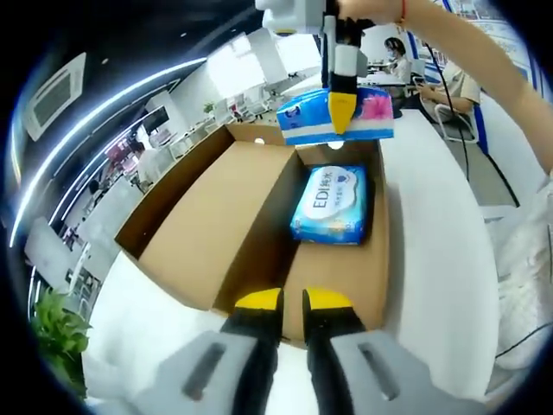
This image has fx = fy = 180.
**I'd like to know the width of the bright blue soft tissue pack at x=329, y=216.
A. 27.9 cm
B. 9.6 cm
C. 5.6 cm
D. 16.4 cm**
B

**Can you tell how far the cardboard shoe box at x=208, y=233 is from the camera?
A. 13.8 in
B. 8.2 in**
B

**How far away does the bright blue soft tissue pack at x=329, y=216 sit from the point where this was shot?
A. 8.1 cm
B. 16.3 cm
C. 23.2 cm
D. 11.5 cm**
C

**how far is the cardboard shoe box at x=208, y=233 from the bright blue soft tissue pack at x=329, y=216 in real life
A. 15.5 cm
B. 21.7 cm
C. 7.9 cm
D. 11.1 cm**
A

